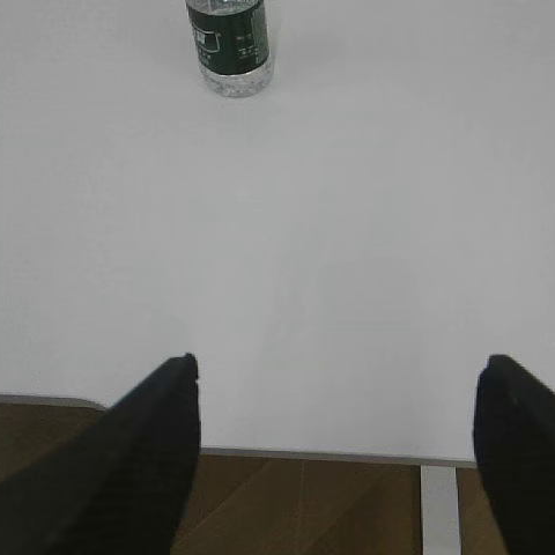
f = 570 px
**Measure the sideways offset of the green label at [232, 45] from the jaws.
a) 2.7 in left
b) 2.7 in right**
a) 2.7 in left

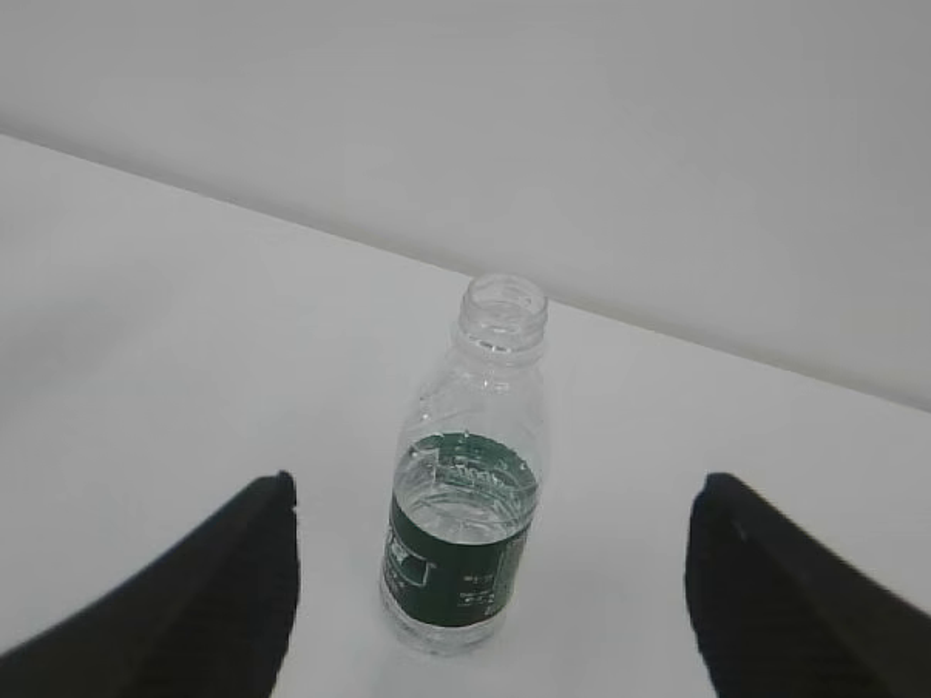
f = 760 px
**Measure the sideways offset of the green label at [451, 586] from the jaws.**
0.5 in left

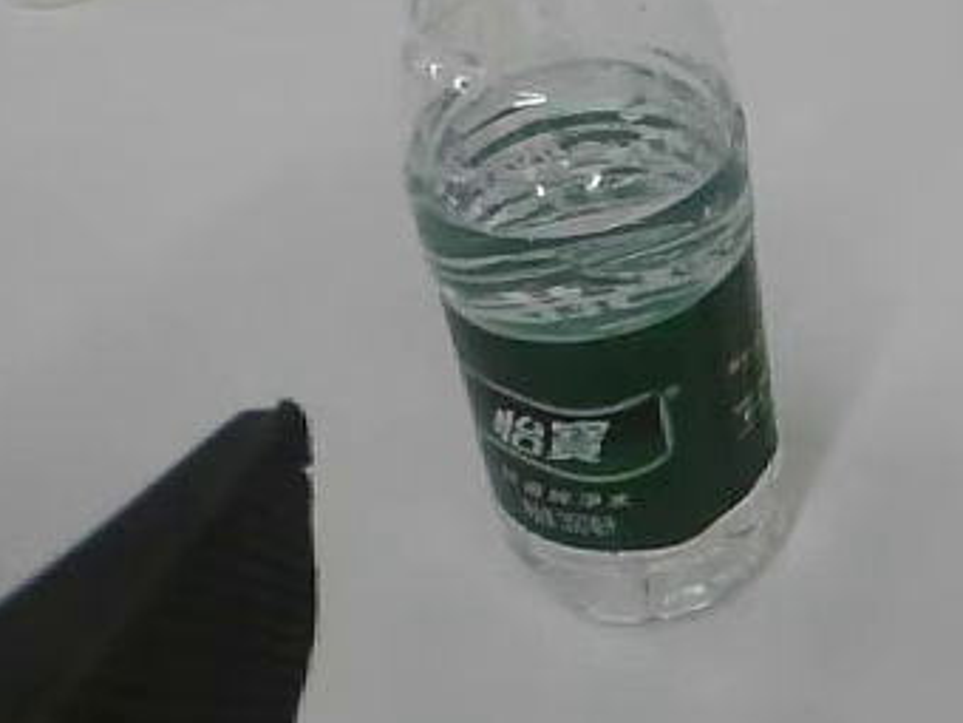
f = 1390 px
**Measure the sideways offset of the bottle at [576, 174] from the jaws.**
0.5 in left

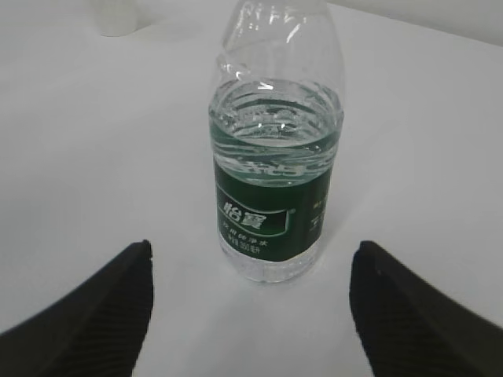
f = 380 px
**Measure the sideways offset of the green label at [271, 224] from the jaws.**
0.4 in right

